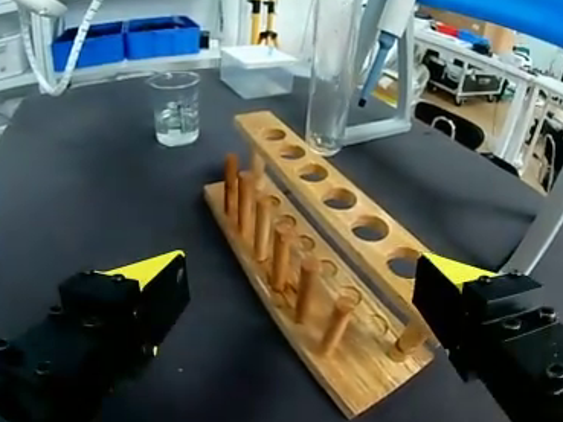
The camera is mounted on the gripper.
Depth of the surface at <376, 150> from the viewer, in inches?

16 inches

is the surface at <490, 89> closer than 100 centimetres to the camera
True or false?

false

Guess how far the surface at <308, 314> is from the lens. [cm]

21 centimetres

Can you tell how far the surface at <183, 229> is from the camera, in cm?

28 centimetres

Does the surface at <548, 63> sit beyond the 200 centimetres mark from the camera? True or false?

true

